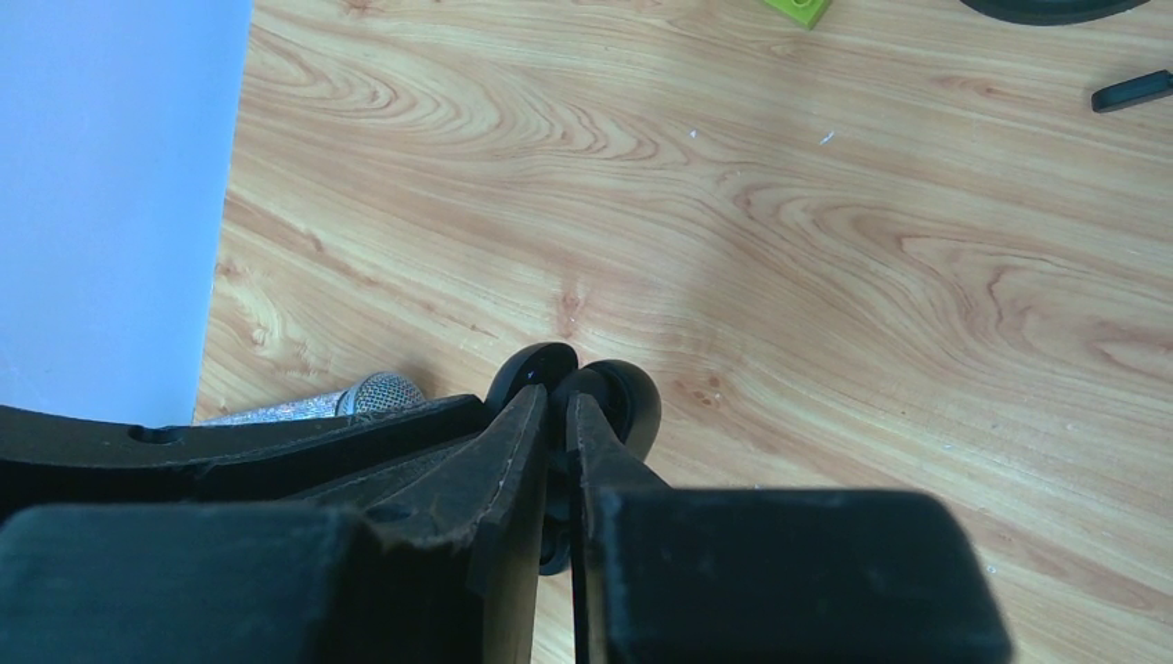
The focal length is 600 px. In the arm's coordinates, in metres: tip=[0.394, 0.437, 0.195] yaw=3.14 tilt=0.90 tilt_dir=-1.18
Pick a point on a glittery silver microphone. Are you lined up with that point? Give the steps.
Glittery silver microphone: pixel (385, 393)
Where the gripper would land if it went straight down: (722, 342)
Gap right in the picture ≈ -0.199 m
Gap up in the picture ≈ -0.034 m
Picture right, in the arm's axes = (cos(yaw), sin(yaw)) = (cos(3.14), sin(3.14)) = (-1.000, 0.002)
Picture up, in the arm's axes = (-sin(yaw), cos(yaw)) = (-0.002, -1.000)
Move = gap right * picture right + gap up * picture up = -0.199 * (-1.000, 0.002) + (-0.034) * (-0.002, -1.000) = (0.199, 0.034) m
Target = tip + move = (0.394, 0.437) + (0.199, 0.034) = (0.593, 0.471) m
Distance to move = sqrt(0.199^2 + 0.034^2) = 0.202 m
Lined up (within 0.02 m)? 0.202 >= 0.02, so no
